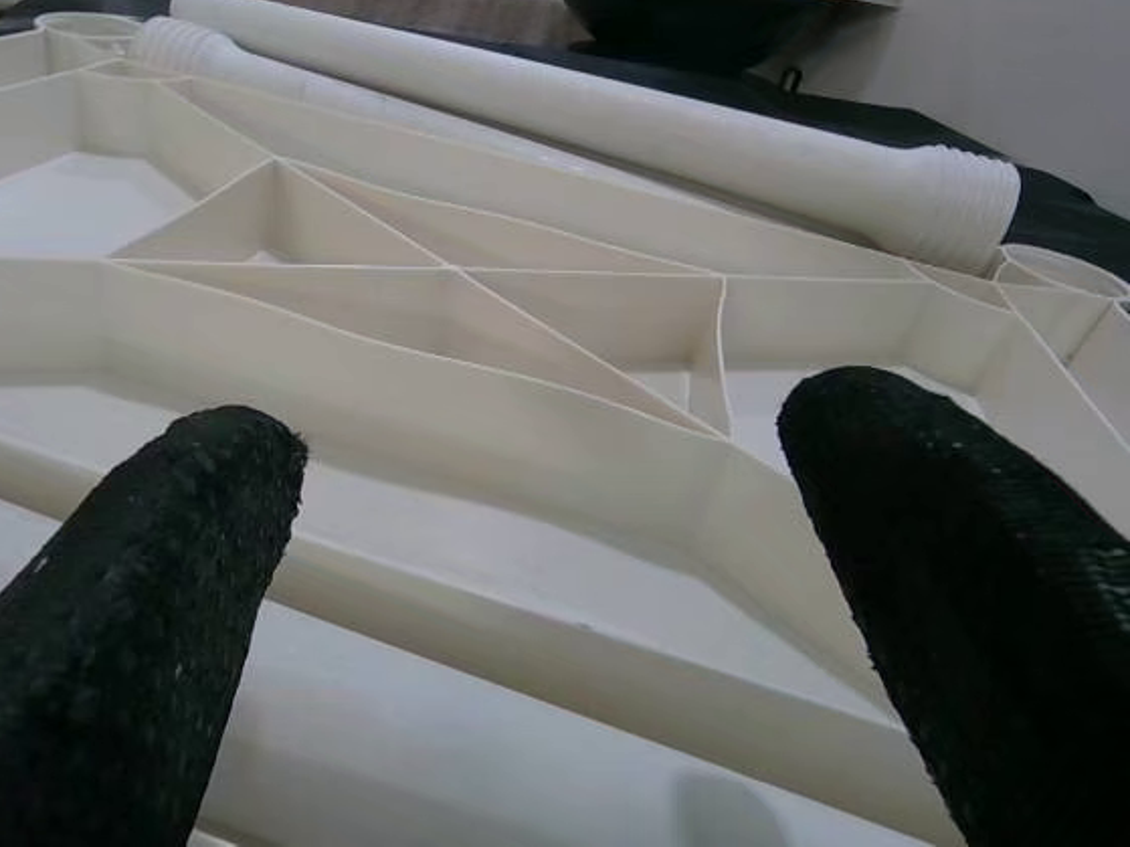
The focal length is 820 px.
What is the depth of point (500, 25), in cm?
114.3
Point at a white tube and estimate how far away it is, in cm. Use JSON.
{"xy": [934, 205], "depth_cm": 33.3}
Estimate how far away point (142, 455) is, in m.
0.080
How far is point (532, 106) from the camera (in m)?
0.382
